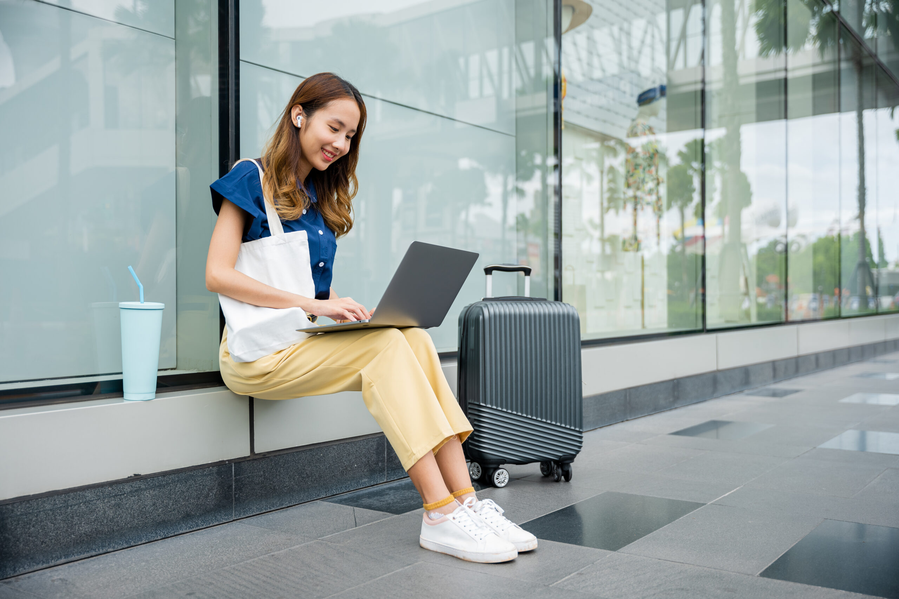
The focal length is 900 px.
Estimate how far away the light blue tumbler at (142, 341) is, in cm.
207.0
